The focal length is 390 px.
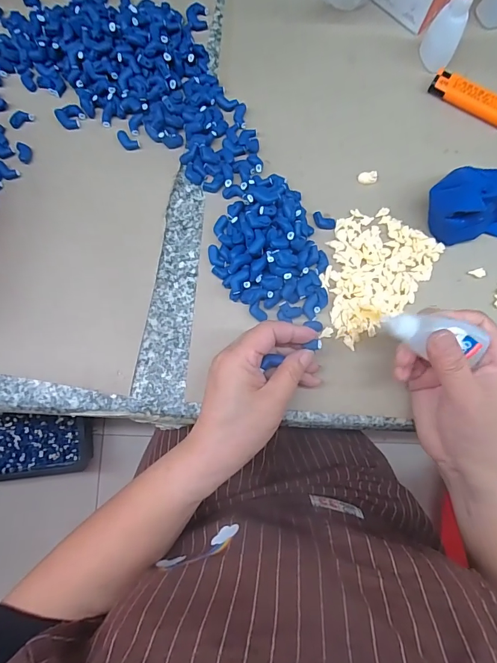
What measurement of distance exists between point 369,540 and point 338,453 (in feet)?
0.678

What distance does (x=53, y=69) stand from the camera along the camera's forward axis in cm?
37.7

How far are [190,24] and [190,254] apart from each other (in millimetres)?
244

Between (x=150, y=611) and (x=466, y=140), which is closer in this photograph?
(x=150, y=611)

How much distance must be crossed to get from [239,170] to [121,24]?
176mm

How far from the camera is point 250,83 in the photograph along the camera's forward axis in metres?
0.385

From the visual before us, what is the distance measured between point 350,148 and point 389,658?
378 mm

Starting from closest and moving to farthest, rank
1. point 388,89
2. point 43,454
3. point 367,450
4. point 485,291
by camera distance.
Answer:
point 485,291 < point 388,89 < point 367,450 < point 43,454

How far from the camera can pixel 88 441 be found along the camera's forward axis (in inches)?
39.47

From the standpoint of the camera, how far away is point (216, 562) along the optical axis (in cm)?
24.1

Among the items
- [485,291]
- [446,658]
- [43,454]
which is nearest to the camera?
[446,658]

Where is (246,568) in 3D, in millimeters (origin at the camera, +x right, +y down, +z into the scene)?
(-1, 142, 231)

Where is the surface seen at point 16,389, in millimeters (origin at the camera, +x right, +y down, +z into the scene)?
(-198, 50, 330)

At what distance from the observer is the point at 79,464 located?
100.6cm

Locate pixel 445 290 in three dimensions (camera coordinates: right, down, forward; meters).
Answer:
(0.173, -0.036, 0.339)

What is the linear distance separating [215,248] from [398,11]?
1.018ft

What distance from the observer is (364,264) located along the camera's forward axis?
1.128ft

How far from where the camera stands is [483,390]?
0.824ft

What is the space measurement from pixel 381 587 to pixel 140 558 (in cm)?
16.3

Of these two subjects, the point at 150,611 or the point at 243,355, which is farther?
the point at 243,355

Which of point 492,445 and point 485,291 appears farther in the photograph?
point 485,291

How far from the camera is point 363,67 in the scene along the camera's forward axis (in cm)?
38.5

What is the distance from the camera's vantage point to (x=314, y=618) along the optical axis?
0.194 metres
